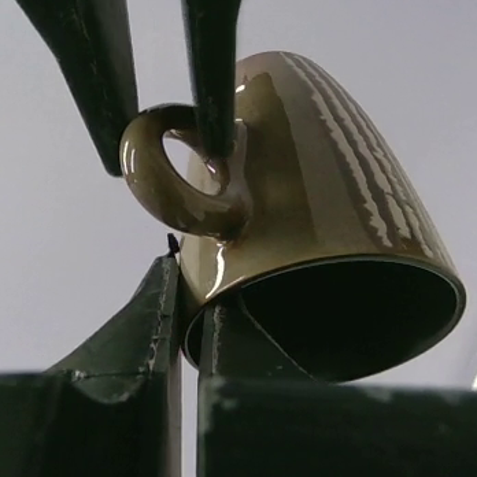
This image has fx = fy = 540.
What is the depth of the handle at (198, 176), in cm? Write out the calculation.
Actual span ~ 3.1 cm
Opposite edges: (124, 134), (247, 205)
Apparent span = sqrt((247 - 124)**2 + (205 - 134)**2) = 142 px
Depth = focal length * actual span / apparent span = 540 * 3.1 / 142 = 11.8 cm
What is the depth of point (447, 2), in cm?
66.2
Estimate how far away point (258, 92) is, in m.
0.150
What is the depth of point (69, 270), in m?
0.651
